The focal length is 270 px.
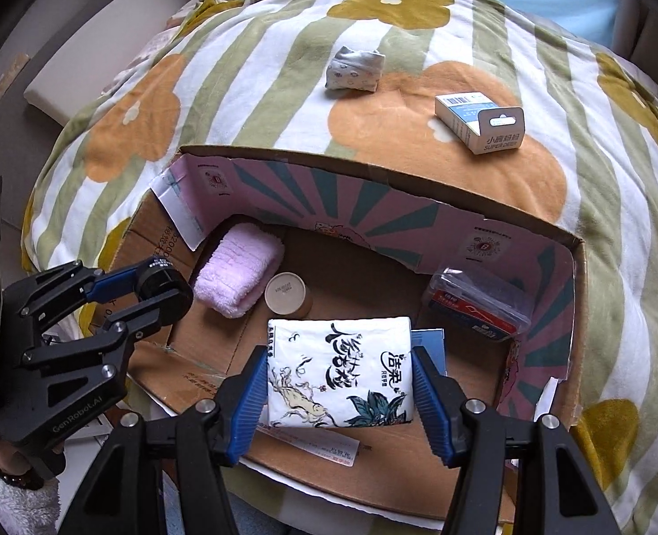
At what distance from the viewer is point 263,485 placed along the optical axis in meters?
0.198

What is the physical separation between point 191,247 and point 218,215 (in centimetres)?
4.5

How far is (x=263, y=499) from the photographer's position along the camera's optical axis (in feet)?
0.632

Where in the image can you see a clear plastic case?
[480, 300]

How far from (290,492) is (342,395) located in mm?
185

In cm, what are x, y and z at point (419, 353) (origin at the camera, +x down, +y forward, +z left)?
(3.5, 10.4, -3.7)

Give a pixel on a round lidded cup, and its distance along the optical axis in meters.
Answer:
(287, 293), 0.221 meters

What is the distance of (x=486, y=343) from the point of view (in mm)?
187

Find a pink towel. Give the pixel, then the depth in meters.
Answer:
(238, 269), 0.231 meters

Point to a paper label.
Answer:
[311, 447]

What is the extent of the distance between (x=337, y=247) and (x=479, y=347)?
154 millimetres

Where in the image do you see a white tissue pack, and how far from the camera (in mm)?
(340, 371), 104 mm

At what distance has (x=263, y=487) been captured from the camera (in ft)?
0.647

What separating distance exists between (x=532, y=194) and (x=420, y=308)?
15.7cm

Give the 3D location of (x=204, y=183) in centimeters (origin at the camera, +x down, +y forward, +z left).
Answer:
(-8.3, 24.1, 12.4)

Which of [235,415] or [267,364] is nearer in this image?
[235,415]

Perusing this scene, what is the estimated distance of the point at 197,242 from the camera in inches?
10.58

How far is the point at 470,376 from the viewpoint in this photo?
0.179 meters

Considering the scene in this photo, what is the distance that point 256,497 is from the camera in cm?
19.5

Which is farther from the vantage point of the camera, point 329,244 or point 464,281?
point 329,244

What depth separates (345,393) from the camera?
3.99 inches

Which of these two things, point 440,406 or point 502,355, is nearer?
point 440,406

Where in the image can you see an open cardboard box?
(345,190)
